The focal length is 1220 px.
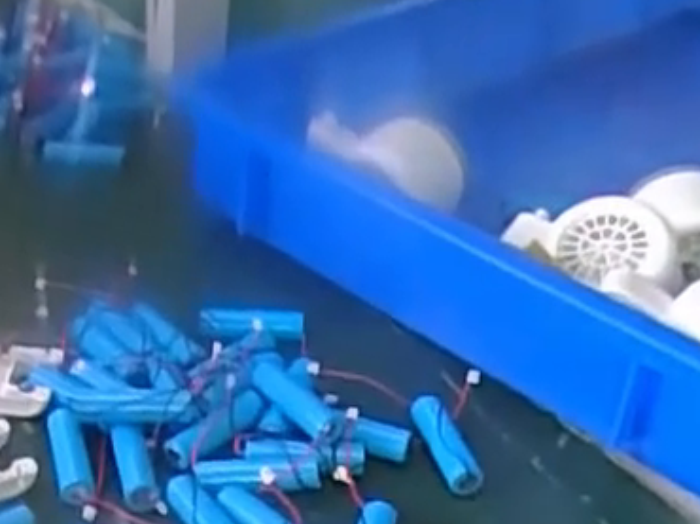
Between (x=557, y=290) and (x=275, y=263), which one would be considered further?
(x=275, y=263)

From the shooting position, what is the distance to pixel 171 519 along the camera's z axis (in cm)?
47.4

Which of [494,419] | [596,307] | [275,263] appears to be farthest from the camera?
[275,263]

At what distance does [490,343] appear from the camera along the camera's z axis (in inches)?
21.72

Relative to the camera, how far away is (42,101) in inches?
29.57

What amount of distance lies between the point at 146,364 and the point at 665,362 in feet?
0.713

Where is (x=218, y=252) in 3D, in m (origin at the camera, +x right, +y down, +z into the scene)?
(-0.070, -0.005, 0.653)

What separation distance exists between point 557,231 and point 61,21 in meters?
0.401

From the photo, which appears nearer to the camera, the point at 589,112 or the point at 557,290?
the point at 557,290

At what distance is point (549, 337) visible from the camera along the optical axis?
51.8 centimetres

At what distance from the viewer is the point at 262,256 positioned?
64.2cm

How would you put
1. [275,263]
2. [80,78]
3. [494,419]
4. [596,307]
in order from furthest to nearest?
[80,78] > [275,263] > [494,419] > [596,307]

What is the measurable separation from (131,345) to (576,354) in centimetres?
19.4

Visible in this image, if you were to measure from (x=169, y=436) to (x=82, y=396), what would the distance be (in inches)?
1.83

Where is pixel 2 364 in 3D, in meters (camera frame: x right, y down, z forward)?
(-0.155, 0.045, 0.532)

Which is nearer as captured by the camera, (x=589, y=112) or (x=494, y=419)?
(x=494, y=419)

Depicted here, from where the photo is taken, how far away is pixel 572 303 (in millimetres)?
496

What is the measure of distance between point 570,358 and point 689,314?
4.9 cm

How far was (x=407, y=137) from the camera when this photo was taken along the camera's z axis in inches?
25.05

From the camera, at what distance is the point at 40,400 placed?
20.31 inches

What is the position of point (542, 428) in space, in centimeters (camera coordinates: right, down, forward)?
(8.3, 7.3, 54.2)

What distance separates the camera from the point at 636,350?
478 millimetres

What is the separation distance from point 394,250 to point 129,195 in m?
0.199
